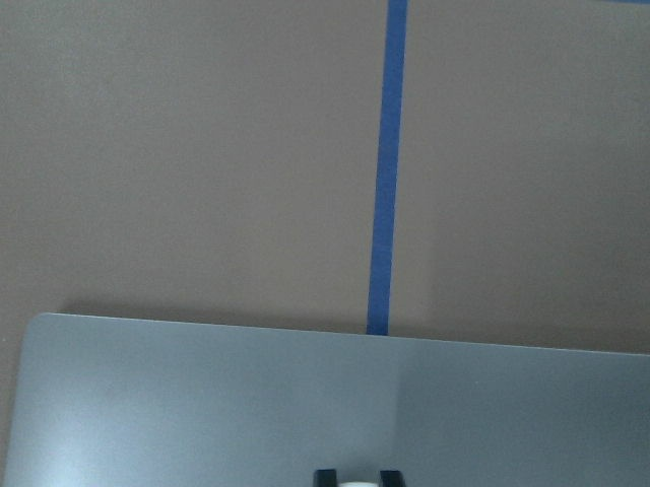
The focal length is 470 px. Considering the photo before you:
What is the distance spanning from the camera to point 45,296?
0.741 feet

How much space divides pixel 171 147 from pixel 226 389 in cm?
12.0

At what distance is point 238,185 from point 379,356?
10.6 cm

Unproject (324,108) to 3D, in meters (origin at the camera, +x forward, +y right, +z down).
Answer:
(0.237, 0.000, -0.069)

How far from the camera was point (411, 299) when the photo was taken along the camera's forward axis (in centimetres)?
22.4

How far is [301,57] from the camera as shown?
24.0cm

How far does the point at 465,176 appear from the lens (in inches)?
9.11

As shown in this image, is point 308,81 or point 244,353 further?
point 308,81

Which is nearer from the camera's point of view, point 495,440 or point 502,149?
point 495,440

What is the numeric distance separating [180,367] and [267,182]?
9.6 cm

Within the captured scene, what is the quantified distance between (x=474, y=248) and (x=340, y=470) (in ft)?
0.389

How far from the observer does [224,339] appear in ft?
0.699

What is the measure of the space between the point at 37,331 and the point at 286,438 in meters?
0.124

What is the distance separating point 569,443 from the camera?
205 millimetres

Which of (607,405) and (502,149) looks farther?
(502,149)

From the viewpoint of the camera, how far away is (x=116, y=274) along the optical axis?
0.227 metres

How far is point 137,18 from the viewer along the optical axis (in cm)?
24.4

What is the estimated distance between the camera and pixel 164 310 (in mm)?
225

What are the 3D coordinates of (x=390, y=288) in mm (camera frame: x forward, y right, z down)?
(225, 31, 21)

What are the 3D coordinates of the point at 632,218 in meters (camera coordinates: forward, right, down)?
(0.228, 0.149, -0.013)

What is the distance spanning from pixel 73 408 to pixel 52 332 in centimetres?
3.6
